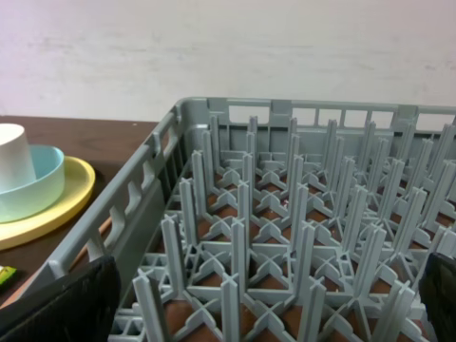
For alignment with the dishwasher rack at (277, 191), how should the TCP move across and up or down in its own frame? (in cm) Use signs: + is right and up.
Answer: 1.4, -11.6
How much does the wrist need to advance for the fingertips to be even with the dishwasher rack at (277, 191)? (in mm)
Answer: 273
